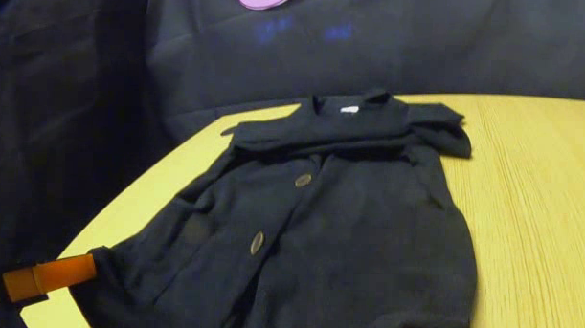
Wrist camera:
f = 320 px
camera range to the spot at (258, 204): 35.5 cm
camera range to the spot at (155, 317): 23.0 cm
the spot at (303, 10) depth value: 81.6 cm
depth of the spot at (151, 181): 57.1 cm
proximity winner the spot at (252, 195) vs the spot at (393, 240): the spot at (393, 240)
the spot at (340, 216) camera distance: 29.3 cm
